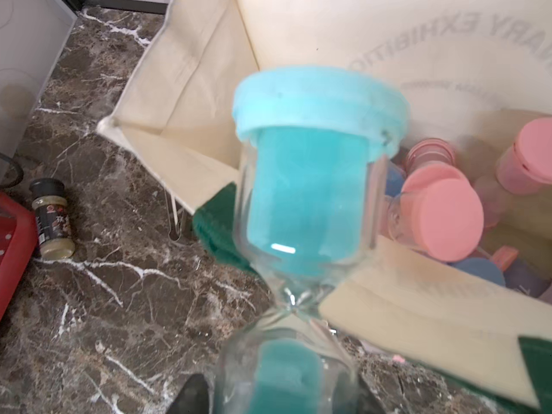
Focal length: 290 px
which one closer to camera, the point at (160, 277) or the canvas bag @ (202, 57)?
The canvas bag @ (202, 57).
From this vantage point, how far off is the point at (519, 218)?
27.6 cm.
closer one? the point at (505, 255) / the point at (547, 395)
The point at (547, 395).
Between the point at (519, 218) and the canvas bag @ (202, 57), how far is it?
30.8 cm.
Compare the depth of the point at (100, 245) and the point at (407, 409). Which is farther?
The point at (100, 245).
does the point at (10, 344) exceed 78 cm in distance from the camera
No.
